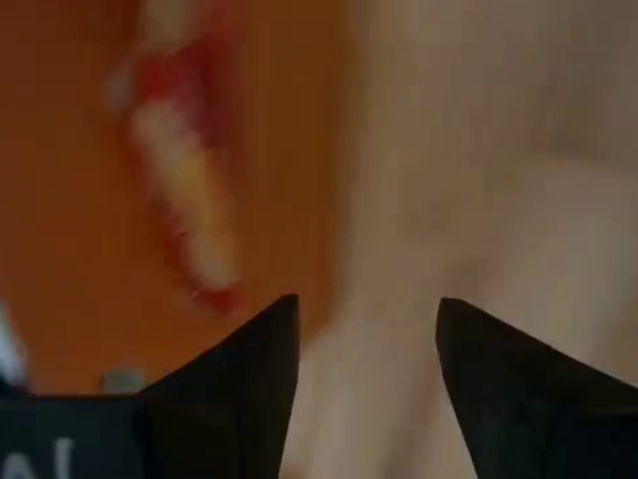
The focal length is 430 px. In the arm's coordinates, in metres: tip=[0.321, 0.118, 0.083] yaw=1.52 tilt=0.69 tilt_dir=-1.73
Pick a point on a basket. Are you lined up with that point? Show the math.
Basket: pixel (56, 200)
Spot straight below the gripper: (510, 236)
Error right in the image: about -0.228 m
Error up in the image: about 0.005 m
Image right, in the arm's axes = (cos(yaw), sin(yaw)) = (cos(1.52), sin(1.52)) = (0.051, 0.999)
Image up, in the arm's axes = (-sin(yaw), cos(yaw)) = (-0.999, 0.051)
Move = error right * image right + error up * image up = -0.228 * (0.051, 0.999) + 0.005 * (-0.999, 0.051) = (-0.017, -0.228) m
Goal = tip + move = (0.321, 0.118) + (-0.017, -0.228) = (0.304, -0.110) m
Length of the move = sqrt((-0.017)^2 + (-0.228)^2) = 0.229 m
Lined up (within 0.02 m)? 0.229 >= 0.02, so no
